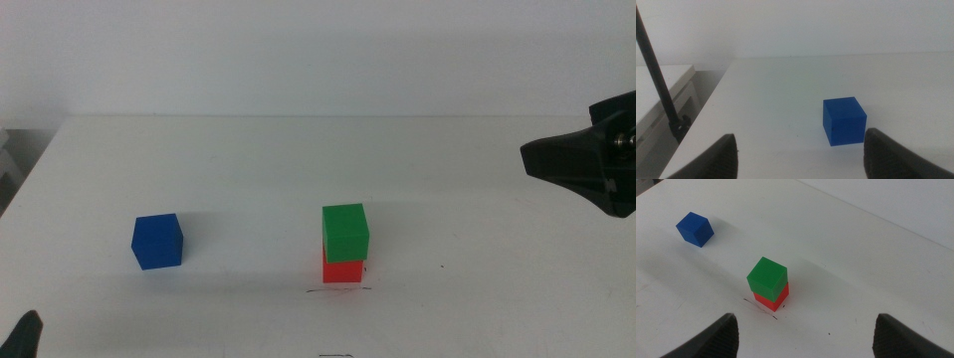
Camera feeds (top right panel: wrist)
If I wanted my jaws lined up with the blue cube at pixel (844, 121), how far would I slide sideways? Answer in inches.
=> right by 2.5 in
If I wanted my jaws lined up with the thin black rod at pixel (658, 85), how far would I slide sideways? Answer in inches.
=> left by 10.6 in
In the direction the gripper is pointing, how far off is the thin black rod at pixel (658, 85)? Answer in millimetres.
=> 315 mm
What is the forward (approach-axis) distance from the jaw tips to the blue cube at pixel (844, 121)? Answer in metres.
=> 0.170 m
